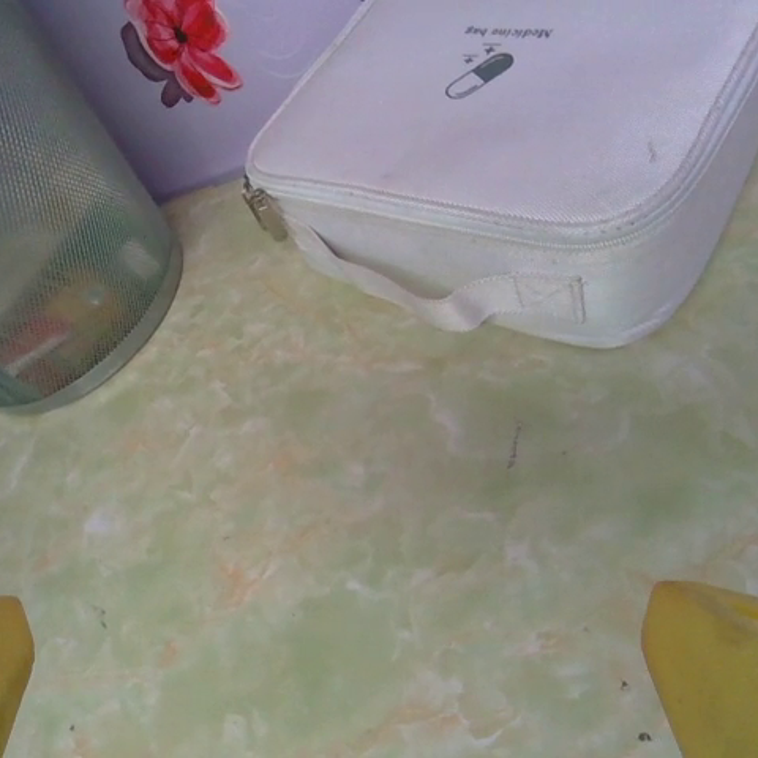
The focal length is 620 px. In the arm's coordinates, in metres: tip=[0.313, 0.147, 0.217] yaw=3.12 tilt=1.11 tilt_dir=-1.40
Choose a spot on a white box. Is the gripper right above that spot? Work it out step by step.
White box: at (520, 165)
Going straight down, the gripper lands at: (530, 748)
Offset right in the picture ≈ 0.057 m
Offset up in the picture ≈ 0.221 m
Picture right, in the arm's axes = (cos(yaw), sin(yaw)) = (cos(3.12), sin(3.12)) = (-1.000, 0.022)
Picture up, in the arm's axes = (-sin(yaw), cos(yaw)) = (-0.022, -1.000)
Move = offset right × picture right + offset up × picture up = 0.057 × (-1.000, 0.022) + 0.221 × (-0.022, -1.000) = (-0.062, -0.220) m
Goal = tip + move = (0.313, 0.147) + (-0.062, -0.220) = (0.251, -0.073) m
Distance to move = √((-0.062)² + (-0.220)²) = 0.229 m
Lined up (within 0.02 m)? 0.229 ≥ 0.02, so no
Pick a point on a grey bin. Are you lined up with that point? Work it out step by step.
Grey bin: at (63, 256)
Going straight down, the gripper lands at: (530, 748)
Offset right in the picture ≈ -0.214 m
Offset up in the picture ≈ 0.269 m
Picture right, in the arm's axes = (cos(yaw), sin(yaw)) = (cos(3.12), sin(3.12)) = (-1.000, 0.022)
Picture up, in the arm's axes = (-sin(yaw), cos(yaw)) = (-0.022, -1.000)
Move = offset right × picture right + offset up × picture up = -0.214 × (-1.000, 0.022) + 0.269 × (-0.022, -1.000) = (0.208, -0.274) m
Goal = tip + move = (0.313, 0.147) + (0.208, -0.274) = (0.521, -0.127) m
Distance to move = √(0.208² + (-0.274)²) = 0.344 m
Lined up (within 0.02 m)? 0.344 ≥ 0.02, so no
